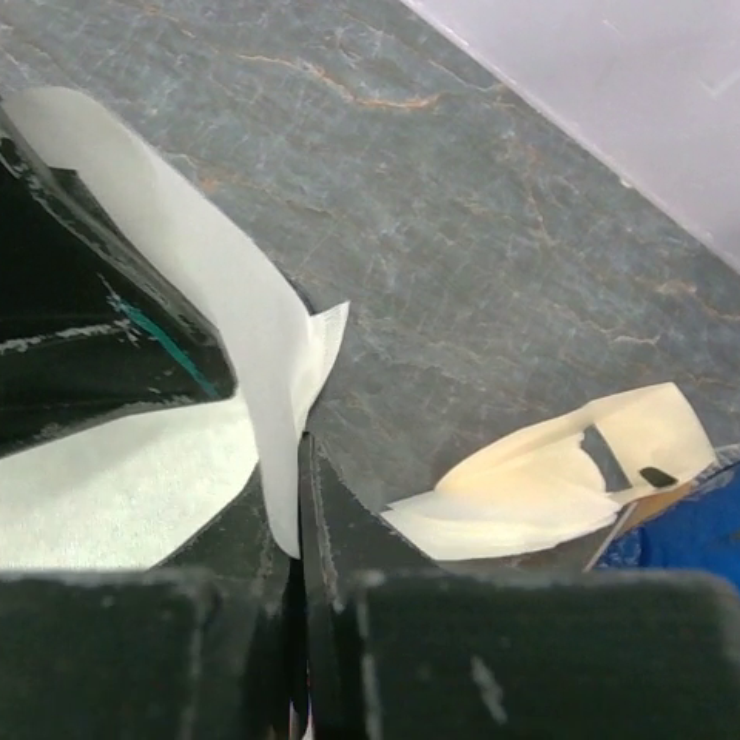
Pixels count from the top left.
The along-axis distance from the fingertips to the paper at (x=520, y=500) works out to 12 cm.
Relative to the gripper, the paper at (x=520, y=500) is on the right.
